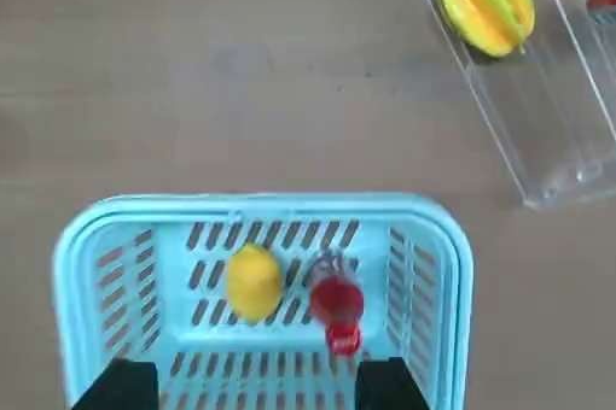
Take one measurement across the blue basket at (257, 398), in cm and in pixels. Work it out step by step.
True size ≈ 31.9 cm
Opposite edges: (60, 333), (468, 333)
Size in pixels = 468 − 60 = 408 px
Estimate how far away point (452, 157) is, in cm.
51.5
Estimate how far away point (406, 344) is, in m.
0.466
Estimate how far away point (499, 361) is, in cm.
56.4
